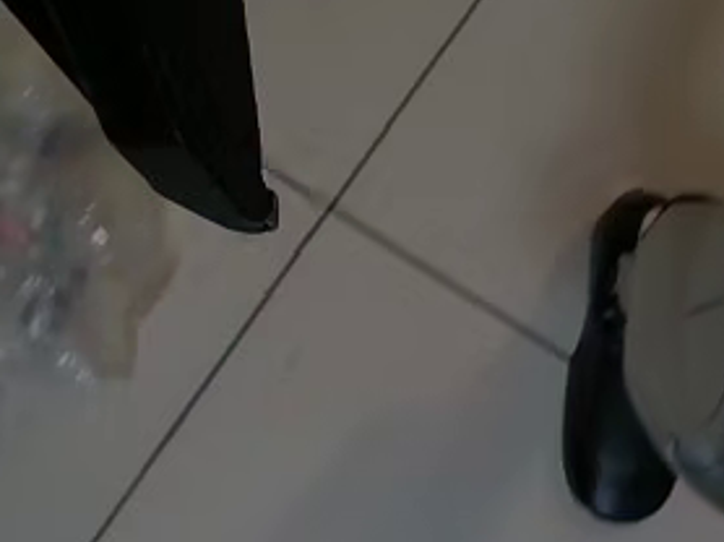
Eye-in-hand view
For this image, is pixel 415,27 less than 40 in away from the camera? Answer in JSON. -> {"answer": true}
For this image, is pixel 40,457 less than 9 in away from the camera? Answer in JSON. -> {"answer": false}
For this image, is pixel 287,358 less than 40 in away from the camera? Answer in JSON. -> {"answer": true}
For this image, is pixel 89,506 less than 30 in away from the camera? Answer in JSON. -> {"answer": true}
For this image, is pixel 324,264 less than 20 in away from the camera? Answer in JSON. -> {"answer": false}
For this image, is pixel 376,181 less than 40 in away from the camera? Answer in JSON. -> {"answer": true}
